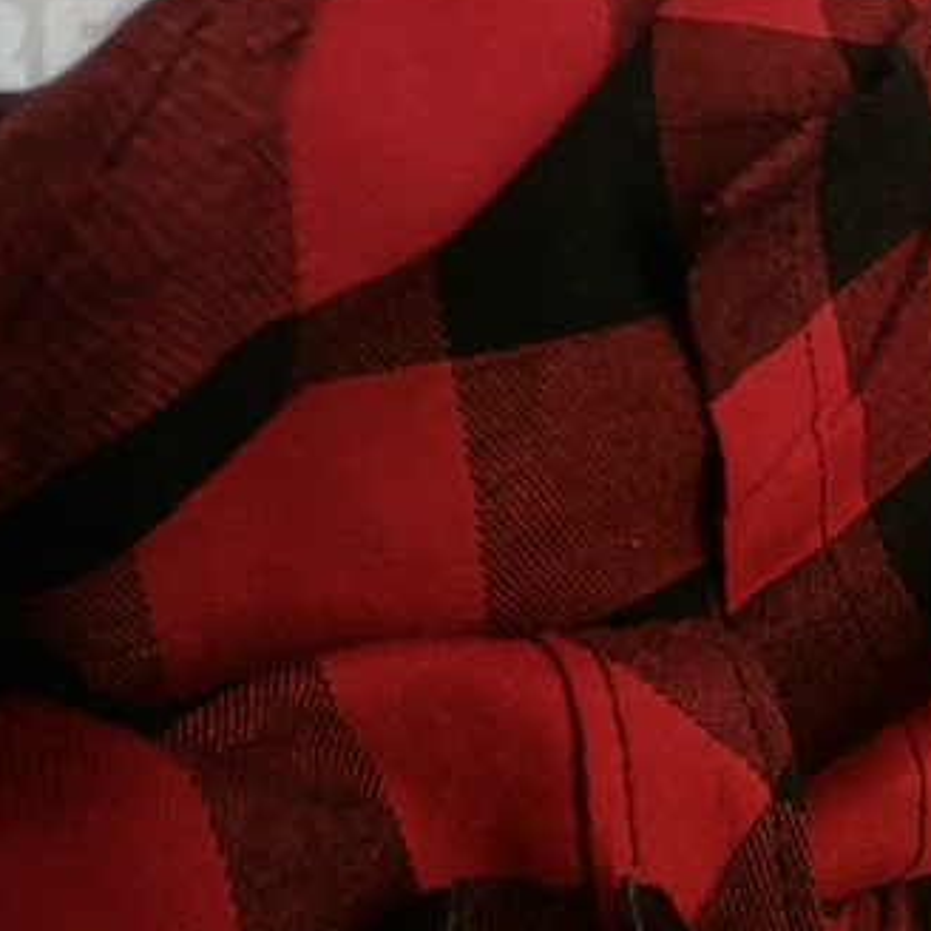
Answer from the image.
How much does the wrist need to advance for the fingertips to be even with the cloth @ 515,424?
Around 1.5 in forward.

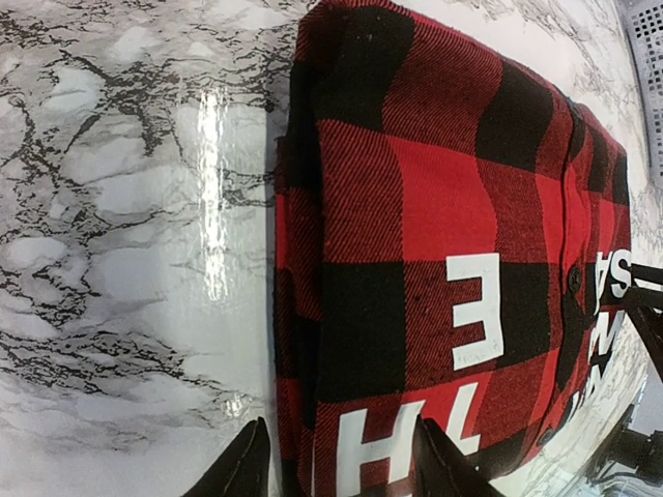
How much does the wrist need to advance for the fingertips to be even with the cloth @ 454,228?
Around 1.4 in forward.

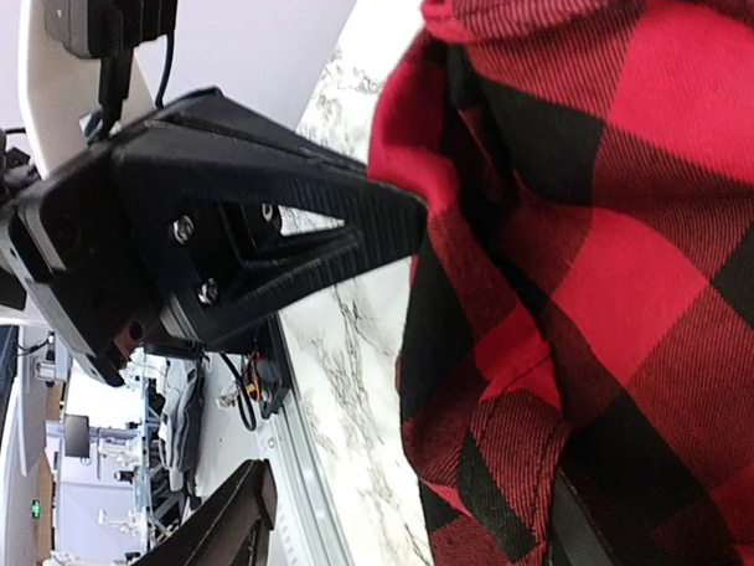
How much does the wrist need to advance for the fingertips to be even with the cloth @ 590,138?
Around 0.6 in forward.

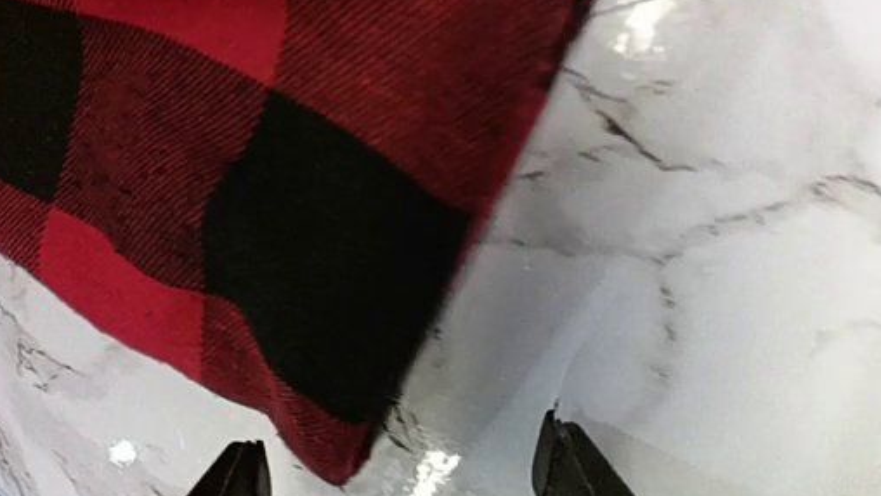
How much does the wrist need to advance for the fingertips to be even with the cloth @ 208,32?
Around 1.0 in forward.

